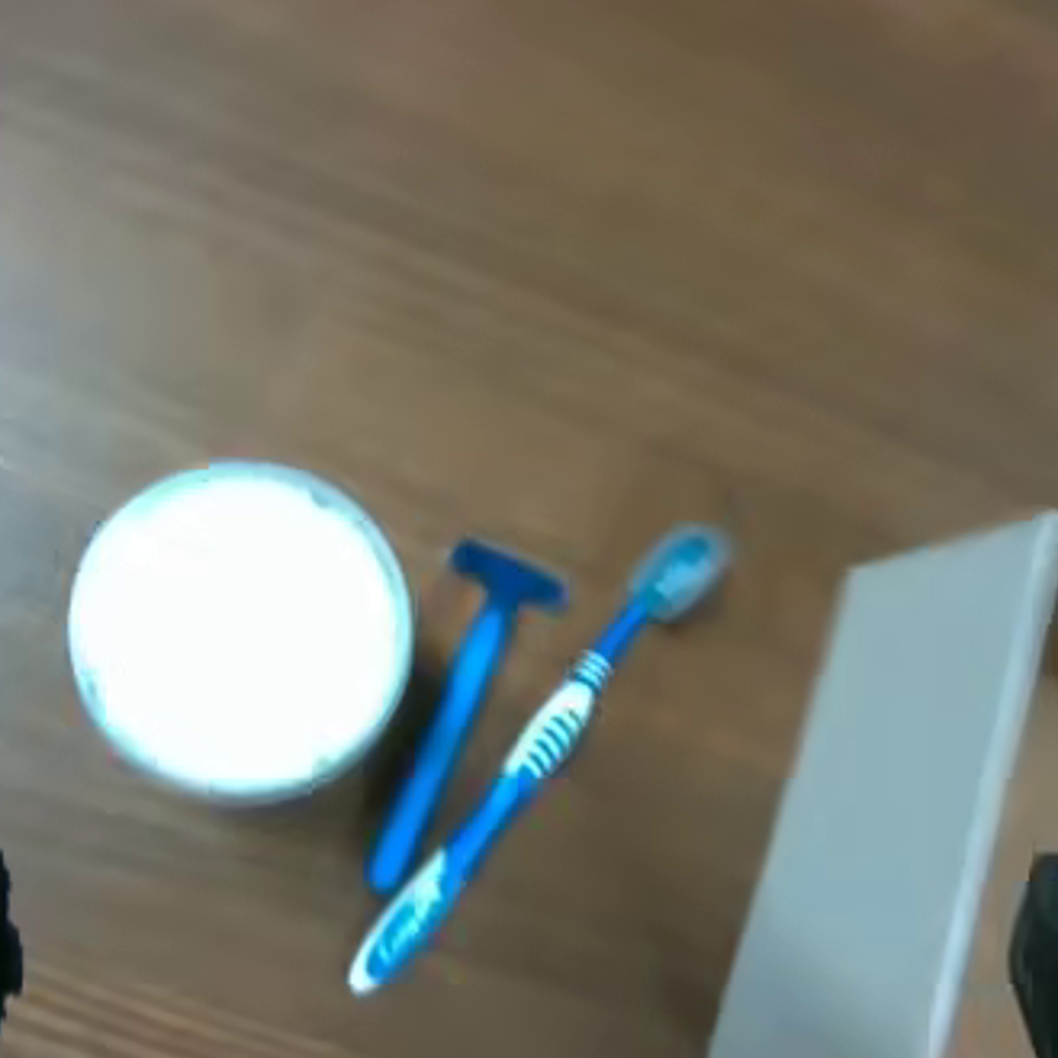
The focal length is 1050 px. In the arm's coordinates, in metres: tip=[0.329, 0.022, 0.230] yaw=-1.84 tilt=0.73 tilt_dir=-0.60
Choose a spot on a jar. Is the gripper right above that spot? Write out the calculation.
Jar: pixel (239, 628)
Going straight down, the gripper lands at: (301, 811)
Error right in the image ≈ -0.024 m
Error up in the image ≈ 0.045 m
Image right, in the arm's axes = (cos(yaw), sin(yaw)) = (cos(-1.84), sin(-1.84)) = (-0.266, -0.964)
Image up, in the arm's axes = (-sin(yaw), cos(yaw)) = (0.964, -0.266)
Move = error right × image right + error up × image up = -0.024 × (-0.266, -0.964) + 0.045 × (0.964, -0.266) = (0.050, 0.011) m
Target = tip + move = (0.329, 0.022) + (0.050, 0.011) = (0.379, 0.033) m
Distance to move = √(0.050² + 0.011²) = 0.051 m
Lined up (within 0.02 m)? 0.051 ≥ 0.02, so no
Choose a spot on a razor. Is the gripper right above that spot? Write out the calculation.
Razor: pixel (451, 712)
Going straight down, the gripper lands at: (301, 811)
Error right in the image ≈ 0.043 m
Error up in the image ≈ 0.031 m
Image right, in the arm's axes = (cos(yaw), sin(yaw)) = (cos(-1.84), sin(-1.84)) = (-0.266, -0.964)
Image up, in the arm's axes = (-sin(yaw), cos(yaw)) = (0.964, -0.266)
Move = error right × image right + error up × image up = 0.043 × (-0.266, -0.964) + 0.031 × (0.964, -0.266) = (0.018, -0.050) m
Target = tip + move = (0.329, 0.022) + (0.018, -0.050) = (0.347, -0.028) m
Distance to move = √(0.018² + (-0.050)²) = 0.053 m
Lined up (within 0.02 m)? 0.053 ≥ 0.02, so no
